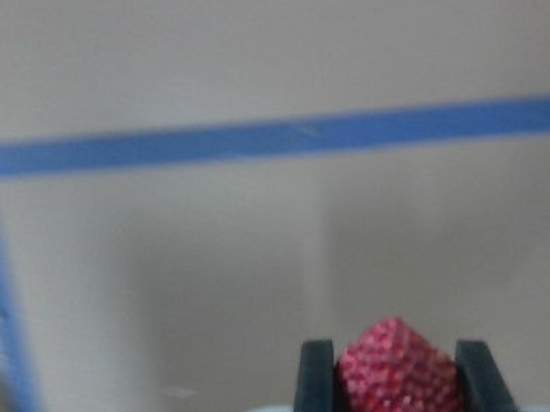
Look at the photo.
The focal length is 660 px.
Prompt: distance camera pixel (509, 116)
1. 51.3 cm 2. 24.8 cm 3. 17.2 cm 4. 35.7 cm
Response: 3.

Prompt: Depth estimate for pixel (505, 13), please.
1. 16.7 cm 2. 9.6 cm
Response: 1.

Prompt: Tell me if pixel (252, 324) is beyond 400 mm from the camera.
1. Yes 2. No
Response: 2.

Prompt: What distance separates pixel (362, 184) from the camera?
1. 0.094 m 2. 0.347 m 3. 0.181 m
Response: 3.

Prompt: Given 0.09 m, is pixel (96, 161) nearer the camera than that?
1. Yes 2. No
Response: 2.

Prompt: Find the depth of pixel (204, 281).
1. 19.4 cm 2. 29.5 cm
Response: 1.

